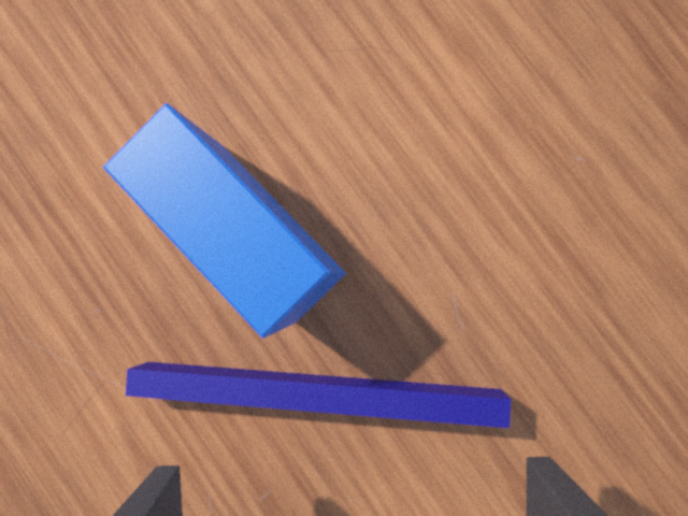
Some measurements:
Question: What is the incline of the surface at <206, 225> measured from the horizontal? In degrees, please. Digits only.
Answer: 0

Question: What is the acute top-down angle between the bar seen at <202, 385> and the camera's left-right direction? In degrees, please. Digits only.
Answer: 3

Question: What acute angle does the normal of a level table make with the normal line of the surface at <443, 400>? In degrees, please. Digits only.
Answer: 1

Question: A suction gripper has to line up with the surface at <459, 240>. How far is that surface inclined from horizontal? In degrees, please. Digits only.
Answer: 0

